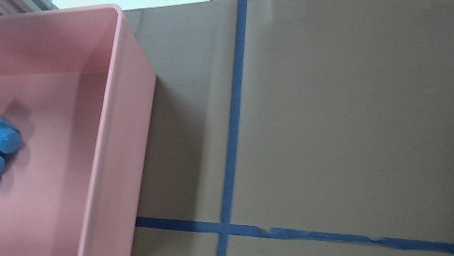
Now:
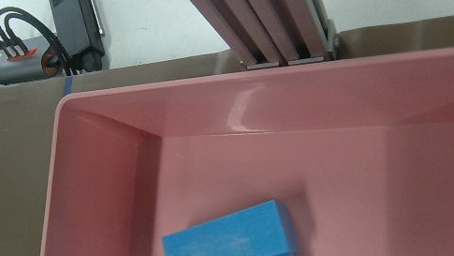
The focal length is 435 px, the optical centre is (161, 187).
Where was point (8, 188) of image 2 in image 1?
out of view
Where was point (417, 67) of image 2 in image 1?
[47, 20]
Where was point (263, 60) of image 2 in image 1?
hidden
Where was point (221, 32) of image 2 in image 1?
out of view
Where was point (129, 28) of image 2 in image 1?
out of view
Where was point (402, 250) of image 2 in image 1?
[76, 145]
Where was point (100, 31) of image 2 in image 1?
out of view
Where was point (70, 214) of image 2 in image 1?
out of view
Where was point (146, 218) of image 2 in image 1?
out of view
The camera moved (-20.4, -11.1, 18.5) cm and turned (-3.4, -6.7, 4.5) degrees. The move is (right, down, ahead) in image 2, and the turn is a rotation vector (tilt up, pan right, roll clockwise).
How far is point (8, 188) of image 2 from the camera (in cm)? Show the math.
Match in image 1: out of view, so can't triangulate
Estimated depth: about 49.1 cm
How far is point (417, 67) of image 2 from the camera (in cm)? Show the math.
Match in image 1: (47, 20)
Lens distortion: small
With the camera's turn undone = (47, 20) rotated by (3.4, 6.7, -4.5) degrees = (84, 2)
Parallax in x = 84 - 417 = -333 px
Pixels from centre = 84 - 161 = -77 px
Depth = (focal length * move right - pixels from centre * move ahead) / parallax = (435 * (-20.4) - (-77) * 18.5) / (-333) = (-8874 - (-1424.5)) / (-333) = -7449.5 / (-333) = 22.4 cm
